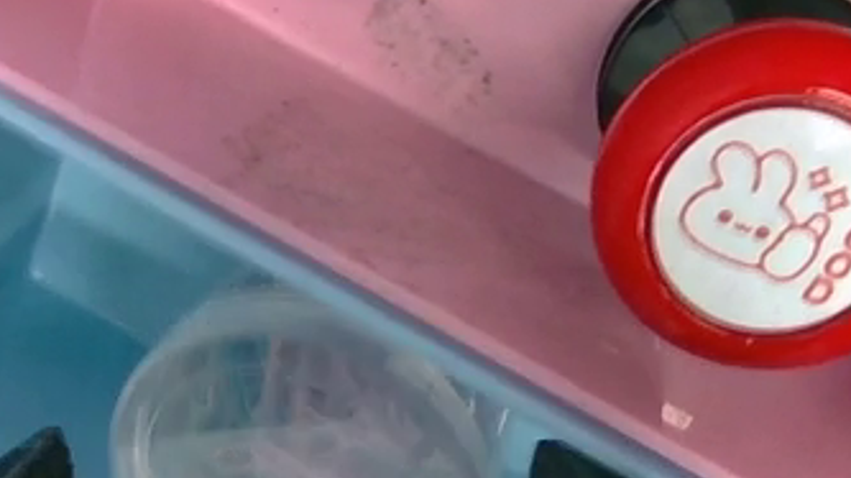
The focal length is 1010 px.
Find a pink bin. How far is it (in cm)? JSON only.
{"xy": [346, 62], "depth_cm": 17.9}
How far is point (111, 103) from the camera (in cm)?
13.1
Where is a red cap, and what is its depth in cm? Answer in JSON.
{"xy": [783, 172], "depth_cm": 9.4}
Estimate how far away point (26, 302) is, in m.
0.21
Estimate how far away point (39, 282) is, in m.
0.21
